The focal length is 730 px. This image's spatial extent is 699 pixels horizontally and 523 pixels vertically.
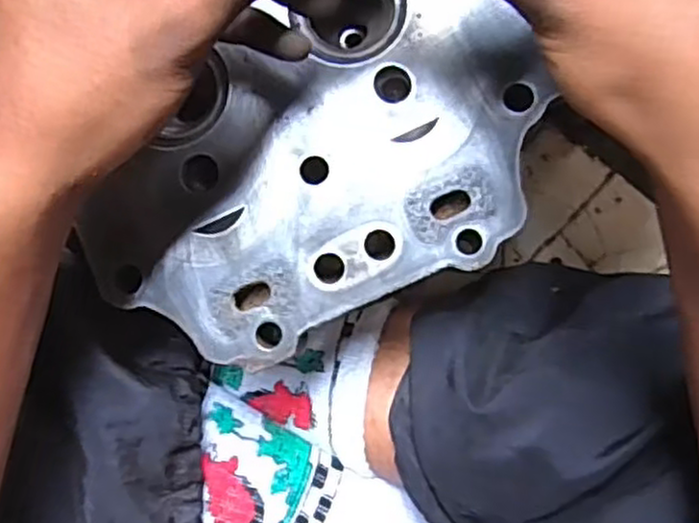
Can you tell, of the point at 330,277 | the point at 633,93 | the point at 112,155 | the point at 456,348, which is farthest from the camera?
the point at 456,348

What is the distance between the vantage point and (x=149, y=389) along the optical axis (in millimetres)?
306

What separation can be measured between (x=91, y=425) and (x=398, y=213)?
5.82 inches

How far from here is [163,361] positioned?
13.25 inches

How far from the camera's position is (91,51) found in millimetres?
198

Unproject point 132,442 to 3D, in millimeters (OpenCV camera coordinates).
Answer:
(-88, 73, 304)

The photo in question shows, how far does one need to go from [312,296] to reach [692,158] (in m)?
0.151

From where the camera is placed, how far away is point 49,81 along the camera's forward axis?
0.199 meters

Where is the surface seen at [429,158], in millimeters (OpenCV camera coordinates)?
(32, -42, 293)

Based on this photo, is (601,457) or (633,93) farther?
(601,457)

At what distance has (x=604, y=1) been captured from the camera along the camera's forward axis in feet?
0.618

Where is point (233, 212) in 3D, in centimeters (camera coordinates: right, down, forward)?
(-4.7, -2.0, 29.8)

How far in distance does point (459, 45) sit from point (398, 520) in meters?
0.231

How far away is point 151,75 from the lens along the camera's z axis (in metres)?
0.209

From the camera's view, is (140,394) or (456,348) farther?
(456,348)

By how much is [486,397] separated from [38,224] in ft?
0.650

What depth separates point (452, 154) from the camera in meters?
0.293

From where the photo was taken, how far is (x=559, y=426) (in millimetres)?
309

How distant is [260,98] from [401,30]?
65mm

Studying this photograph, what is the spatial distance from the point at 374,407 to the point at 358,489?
0.155ft

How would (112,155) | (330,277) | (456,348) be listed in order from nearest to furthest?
1. (112,155)
2. (330,277)
3. (456,348)

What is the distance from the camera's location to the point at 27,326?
0.239m

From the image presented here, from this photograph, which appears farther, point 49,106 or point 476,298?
point 476,298
